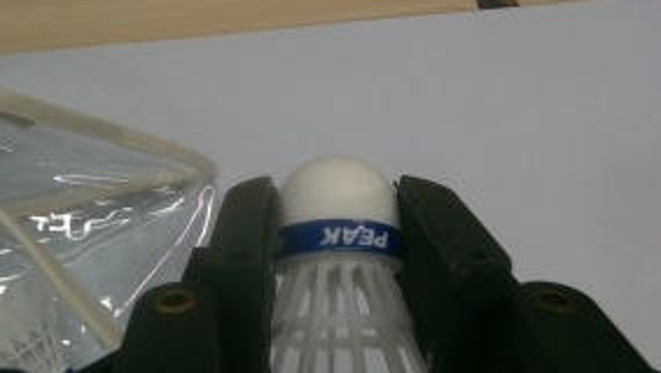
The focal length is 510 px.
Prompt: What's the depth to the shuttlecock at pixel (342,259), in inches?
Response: around 3.5 inches

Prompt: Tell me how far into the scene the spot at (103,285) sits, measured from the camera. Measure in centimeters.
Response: around 30.5 centimeters

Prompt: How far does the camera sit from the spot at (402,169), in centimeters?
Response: around 39.9 centimeters

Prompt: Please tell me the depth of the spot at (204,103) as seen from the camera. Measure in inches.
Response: around 14.4 inches

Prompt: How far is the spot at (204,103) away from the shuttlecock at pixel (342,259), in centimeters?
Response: around 30.1 centimeters

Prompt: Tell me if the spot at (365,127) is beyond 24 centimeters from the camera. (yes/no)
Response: yes

